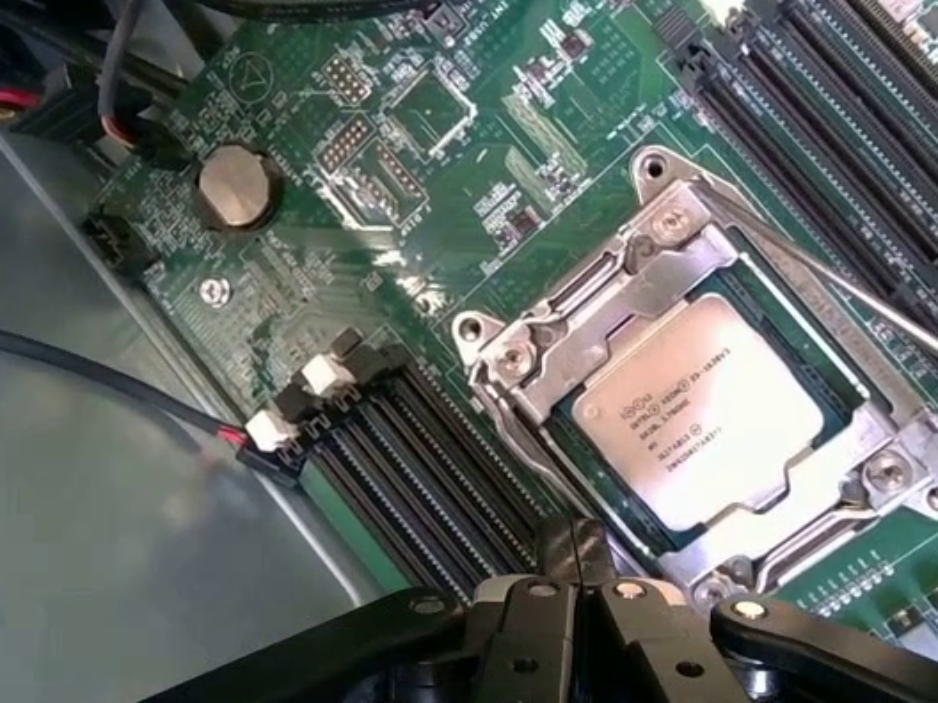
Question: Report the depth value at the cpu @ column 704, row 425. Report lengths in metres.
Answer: About 0.151 metres

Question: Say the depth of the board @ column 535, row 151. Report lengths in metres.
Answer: About 0.161 metres

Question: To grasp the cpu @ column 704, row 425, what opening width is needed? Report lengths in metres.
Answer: About 0.043 metres

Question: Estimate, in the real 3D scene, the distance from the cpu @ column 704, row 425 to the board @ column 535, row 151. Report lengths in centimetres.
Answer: About 7.3 centimetres

